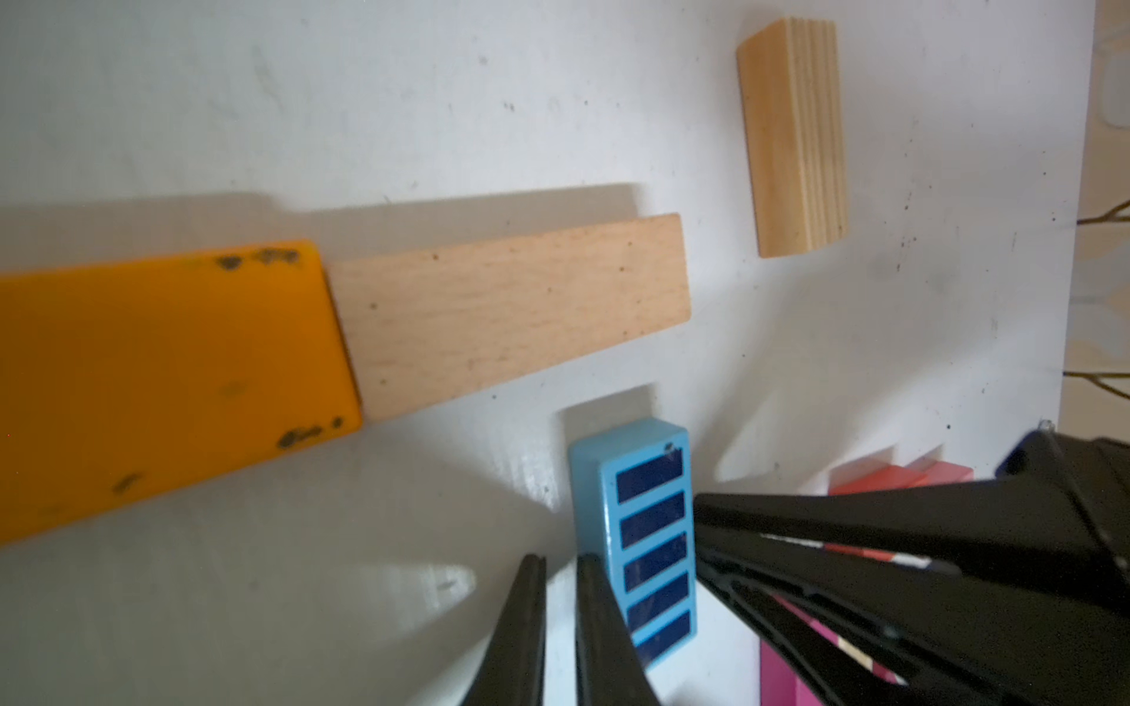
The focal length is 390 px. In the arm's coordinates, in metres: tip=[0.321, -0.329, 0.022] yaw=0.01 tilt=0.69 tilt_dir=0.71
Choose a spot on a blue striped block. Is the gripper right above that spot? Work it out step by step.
Blue striped block: pixel (648, 537)
Going straight down, the gripper lands at: (556, 566)
Offset right in the image ~ 0.016 m
Offset up in the image ~ 0.010 m
Image right, in the arm's axes = (cos(yaw), sin(yaw)) = (cos(0.01), sin(0.01)) = (1.000, 0.010)
Image up, in the arm's axes = (-sin(yaw), cos(yaw)) = (-0.010, 1.000)
Move = offset right * image right + offset up * image up = 0.016 * (1.000, 0.010) + 0.010 * (-0.010, 1.000) = (0.016, 0.010) m
New position = tip + move = (0.321, -0.329) + (0.016, 0.010) = (0.337, -0.319) m
Distance to move = sqrt(0.016**2 + 0.010**2) = 0.019 m
Lined up (within 0.02 m)? 0.019 < 0.02, so yes
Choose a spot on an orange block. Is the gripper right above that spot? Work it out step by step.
Orange block: pixel (171, 378)
Going straight down, the gripper lands at: (556, 566)
Offset right in the image ~ -0.066 m
Offset up in the image ~ 0.050 m
Image right, in the arm's axes = (cos(yaw), sin(yaw)) = (cos(0.01), sin(0.01)) = (1.000, 0.010)
Image up, in the arm's axes = (-sin(yaw), cos(yaw)) = (-0.010, 1.000)
Move = offset right * image right + offset up * image up = -0.066 * (1.000, 0.010) + 0.050 * (-0.010, 1.000) = (-0.067, 0.049) m
New position = tip + move = (0.321, -0.329) + (-0.067, 0.049) = (0.254, -0.280) m
Distance to move = sqrt((-0.067)**2 + 0.049**2) = 0.083 m
Lined up (within 0.02 m)? 0.083 >= 0.02, so no
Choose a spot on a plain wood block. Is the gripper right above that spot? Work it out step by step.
Plain wood block: pixel (514, 312)
Going straight down, the gripper lands at: (556, 566)
Offset right in the image ~ -0.017 m
Offset up in the image ~ 0.059 m
Image right, in the arm's axes = (cos(yaw), sin(yaw)) = (cos(0.01), sin(0.01)) = (1.000, 0.010)
Image up, in the arm's axes = (-sin(yaw), cos(yaw)) = (-0.010, 1.000)
Move = offset right * image right + offset up * image up = -0.017 * (1.000, 0.010) + 0.059 * (-0.010, 1.000) = (-0.018, 0.059) m
New position = tip + move = (0.321, -0.329) + (-0.018, 0.059) = (0.303, -0.270) m
Distance to move = sqrt((-0.018)**2 + 0.059**2) = 0.062 m
Lined up (within 0.02 m)? 0.062 >= 0.02, so no
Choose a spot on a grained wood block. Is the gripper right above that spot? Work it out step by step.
Grained wood block: pixel (792, 134)
Going straight down, the gripper lands at: (556, 566)
Offset right in the image ~ 0.065 m
Offset up in the image ~ 0.107 m
Image right, in the arm's axes = (cos(yaw), sin(yaw)) = (cos(0.01), sin(0.01)) = (1.000, 0.010)
Image up, in the arm's axes = (-sin(yaw), cos(yaw)) = (-0.010, 1.000)
Move = offset right * image right + offset up * image up = 0.065 * (1.000, 0.010) + 0.107 * (-0.010, 1.000) = (0.064, 0.108) m
New position = tip + move = (0.321, -0.329) + (0.064, 0.108) = (0.385, -0.221) m
Distance to move = sqrt(0.064**2 + 0.108**2) = 0.126 m
Lined up (within 0.02 m)? 0.126 >= 0.02, so no
